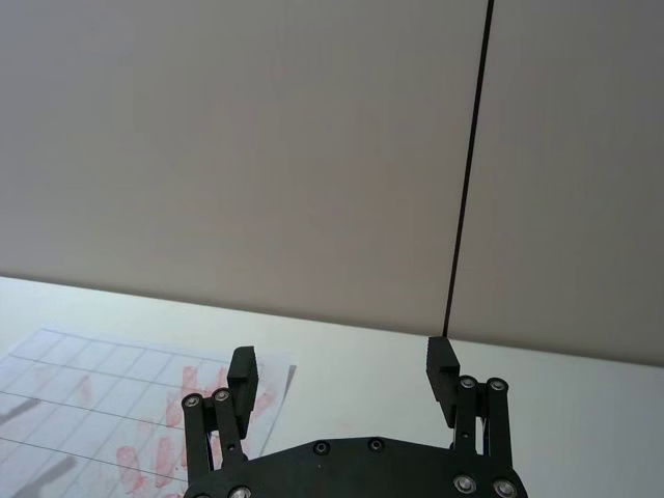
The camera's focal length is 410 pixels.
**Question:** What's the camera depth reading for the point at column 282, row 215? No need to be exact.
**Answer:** approximately 395 millimeters

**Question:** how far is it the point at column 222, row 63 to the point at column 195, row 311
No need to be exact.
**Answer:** approximately 259 millimeters

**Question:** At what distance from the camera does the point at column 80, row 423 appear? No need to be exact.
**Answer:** approximately 343 millimeters

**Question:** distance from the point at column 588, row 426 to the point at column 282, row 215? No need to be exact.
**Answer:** approximately 315 millimeters

